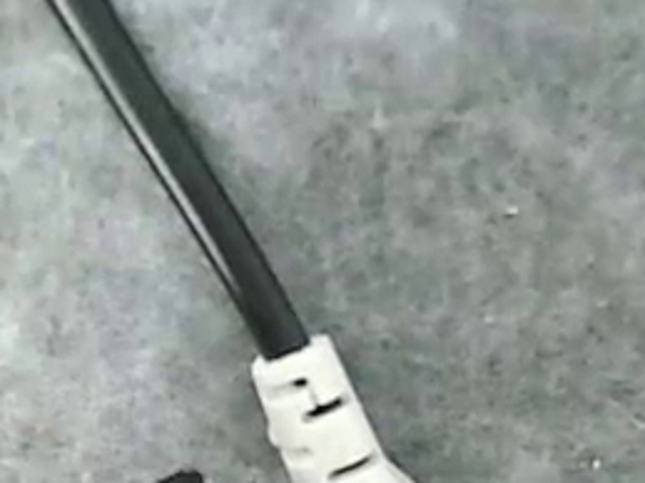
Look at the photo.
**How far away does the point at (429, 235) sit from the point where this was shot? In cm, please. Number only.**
12.3

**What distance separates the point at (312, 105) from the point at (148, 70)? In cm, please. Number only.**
1.7

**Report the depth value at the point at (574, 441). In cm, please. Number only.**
13.0

